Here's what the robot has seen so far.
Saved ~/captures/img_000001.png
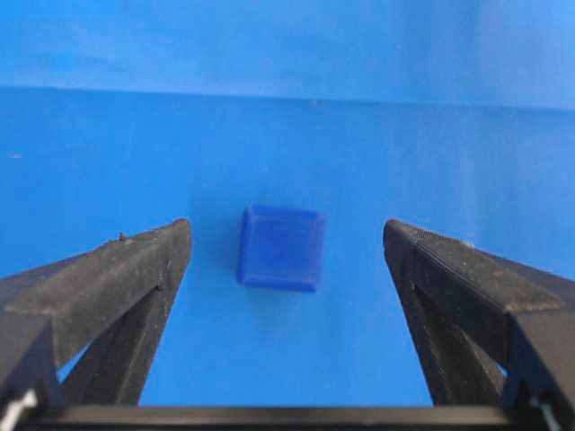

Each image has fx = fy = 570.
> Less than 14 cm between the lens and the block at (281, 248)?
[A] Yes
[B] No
B
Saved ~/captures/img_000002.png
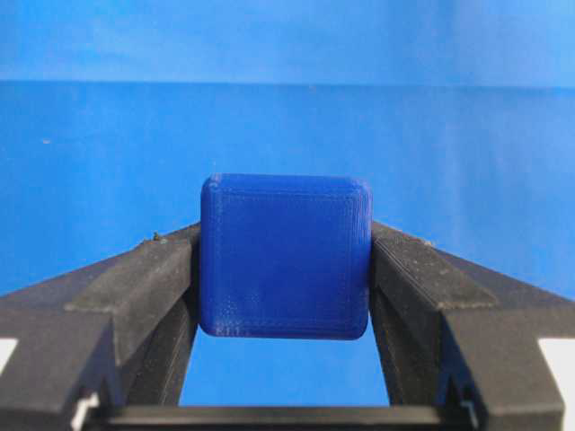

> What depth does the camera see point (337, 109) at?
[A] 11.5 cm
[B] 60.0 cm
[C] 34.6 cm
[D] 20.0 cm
C
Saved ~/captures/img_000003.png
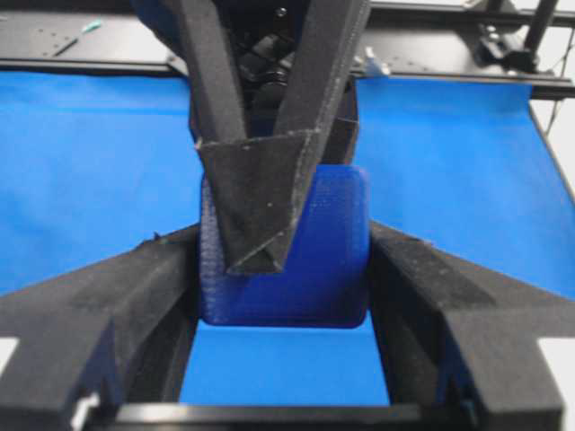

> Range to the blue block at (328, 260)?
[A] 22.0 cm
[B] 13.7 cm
B
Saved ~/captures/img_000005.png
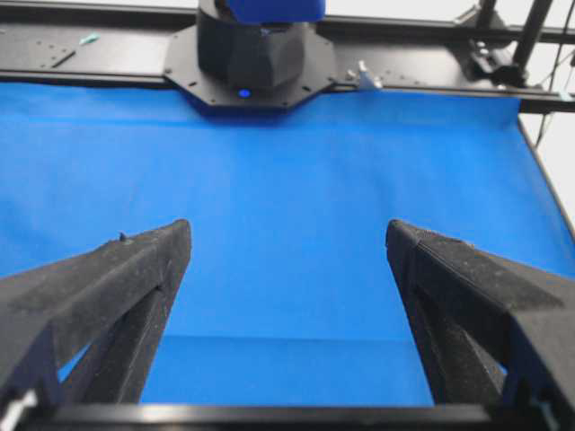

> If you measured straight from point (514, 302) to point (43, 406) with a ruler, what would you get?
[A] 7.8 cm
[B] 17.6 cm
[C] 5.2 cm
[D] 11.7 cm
A
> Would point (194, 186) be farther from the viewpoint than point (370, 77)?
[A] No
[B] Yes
A
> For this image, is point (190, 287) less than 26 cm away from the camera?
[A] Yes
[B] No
B
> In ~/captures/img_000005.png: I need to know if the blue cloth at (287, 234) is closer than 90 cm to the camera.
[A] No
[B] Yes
B
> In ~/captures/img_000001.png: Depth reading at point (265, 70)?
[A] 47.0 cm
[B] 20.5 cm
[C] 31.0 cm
C
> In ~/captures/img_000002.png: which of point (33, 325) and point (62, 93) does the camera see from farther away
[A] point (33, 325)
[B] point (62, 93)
B
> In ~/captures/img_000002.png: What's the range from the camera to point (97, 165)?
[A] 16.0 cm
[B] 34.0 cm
B
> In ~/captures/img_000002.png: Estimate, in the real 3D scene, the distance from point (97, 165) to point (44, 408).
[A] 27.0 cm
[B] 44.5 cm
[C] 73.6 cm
A
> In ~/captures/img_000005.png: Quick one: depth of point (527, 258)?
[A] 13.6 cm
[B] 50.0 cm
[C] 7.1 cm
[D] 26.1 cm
B
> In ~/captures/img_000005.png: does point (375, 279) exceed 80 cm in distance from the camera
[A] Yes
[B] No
B
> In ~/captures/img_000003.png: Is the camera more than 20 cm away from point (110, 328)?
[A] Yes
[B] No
B
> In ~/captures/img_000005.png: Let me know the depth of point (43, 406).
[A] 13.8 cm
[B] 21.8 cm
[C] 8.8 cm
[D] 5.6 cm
C
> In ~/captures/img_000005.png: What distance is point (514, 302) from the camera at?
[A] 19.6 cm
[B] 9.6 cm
B
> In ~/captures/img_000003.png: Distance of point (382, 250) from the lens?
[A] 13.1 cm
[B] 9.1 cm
A
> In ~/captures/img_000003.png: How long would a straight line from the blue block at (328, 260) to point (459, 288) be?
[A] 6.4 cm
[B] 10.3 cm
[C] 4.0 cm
C
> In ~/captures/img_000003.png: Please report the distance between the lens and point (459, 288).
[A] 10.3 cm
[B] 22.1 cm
A
